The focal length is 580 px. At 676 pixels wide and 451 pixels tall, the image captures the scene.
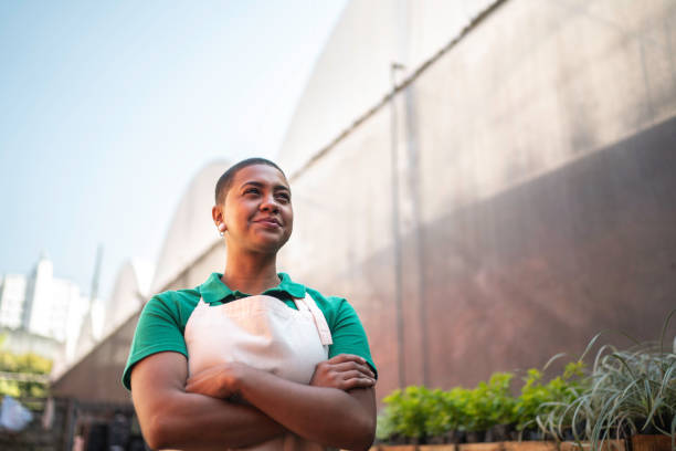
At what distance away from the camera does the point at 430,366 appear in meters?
3.86

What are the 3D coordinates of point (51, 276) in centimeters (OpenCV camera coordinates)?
(-2440, 437, 4962)

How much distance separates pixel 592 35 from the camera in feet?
10.1

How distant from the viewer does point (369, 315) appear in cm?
459

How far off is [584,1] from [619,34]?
35 cm

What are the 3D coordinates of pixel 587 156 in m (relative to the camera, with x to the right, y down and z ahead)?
(1.27, -0.35, 2.97)

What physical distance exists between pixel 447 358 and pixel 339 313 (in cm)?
267

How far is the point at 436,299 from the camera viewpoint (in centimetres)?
388

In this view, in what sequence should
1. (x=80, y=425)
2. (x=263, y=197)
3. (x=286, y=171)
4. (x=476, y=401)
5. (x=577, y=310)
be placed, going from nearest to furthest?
(x=263, y=197) → (x=476, y=401) → (x=577, y=310) → (x=80, y=425) → (x=286, y=171)

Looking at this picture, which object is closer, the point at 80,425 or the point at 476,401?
the point at 476,401

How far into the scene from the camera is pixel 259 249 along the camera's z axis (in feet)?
3.71

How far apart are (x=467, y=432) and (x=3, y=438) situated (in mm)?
7168

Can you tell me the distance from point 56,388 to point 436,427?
18.9m

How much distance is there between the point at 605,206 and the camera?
285 centimetres

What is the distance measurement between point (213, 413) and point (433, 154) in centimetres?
339

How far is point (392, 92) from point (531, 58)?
1.47 metres

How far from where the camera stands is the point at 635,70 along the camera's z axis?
2.81 meters

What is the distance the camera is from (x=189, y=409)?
955 millimetres

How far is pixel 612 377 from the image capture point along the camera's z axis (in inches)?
73.4

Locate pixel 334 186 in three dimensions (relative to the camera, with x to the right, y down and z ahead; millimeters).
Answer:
(-36, -364, 5414)

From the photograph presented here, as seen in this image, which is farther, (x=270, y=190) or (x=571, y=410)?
(x=571, y=410)

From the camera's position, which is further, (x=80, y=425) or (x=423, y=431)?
(x=80, y=425)

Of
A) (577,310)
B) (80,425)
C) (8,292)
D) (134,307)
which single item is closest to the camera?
(577,310)
